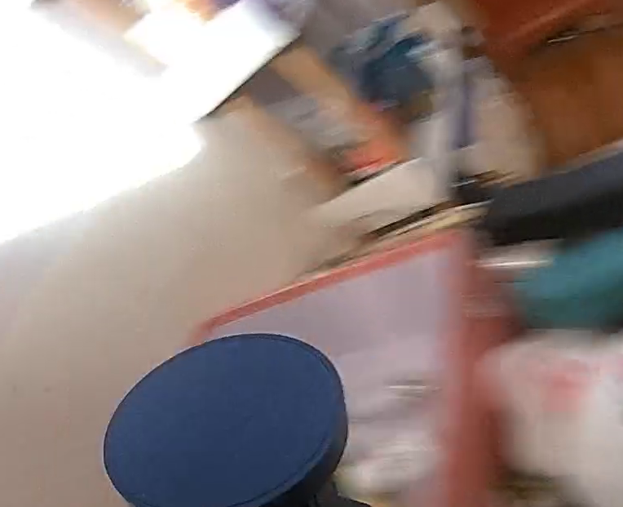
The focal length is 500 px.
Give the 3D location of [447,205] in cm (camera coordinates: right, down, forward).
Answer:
(18.9, -7.0, 67.8)

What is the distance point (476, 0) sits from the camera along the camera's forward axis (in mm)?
1210

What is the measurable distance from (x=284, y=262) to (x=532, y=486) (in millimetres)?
441

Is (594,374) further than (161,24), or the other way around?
(161,24)

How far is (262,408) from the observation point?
9.0cm

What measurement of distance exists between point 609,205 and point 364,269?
234 millimetres

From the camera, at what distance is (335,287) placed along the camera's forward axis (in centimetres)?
45.9

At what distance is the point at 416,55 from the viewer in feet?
2.740

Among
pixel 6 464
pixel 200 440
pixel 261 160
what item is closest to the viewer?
pixel 200 440

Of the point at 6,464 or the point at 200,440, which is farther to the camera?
the point at 6,464

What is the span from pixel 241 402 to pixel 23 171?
499mm

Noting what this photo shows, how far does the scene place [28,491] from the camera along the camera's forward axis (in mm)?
369

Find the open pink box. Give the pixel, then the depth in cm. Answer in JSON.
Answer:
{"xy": [384, 340], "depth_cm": 44.6}

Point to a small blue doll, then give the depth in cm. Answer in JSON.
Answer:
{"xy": [229, 446], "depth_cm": 8.3}

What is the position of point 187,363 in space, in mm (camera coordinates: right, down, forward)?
(-26, 23, 103)

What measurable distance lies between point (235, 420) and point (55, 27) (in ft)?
2.162

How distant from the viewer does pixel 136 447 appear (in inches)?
3.35

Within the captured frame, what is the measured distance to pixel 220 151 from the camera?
0.671m

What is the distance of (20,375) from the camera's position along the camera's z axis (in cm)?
40.8
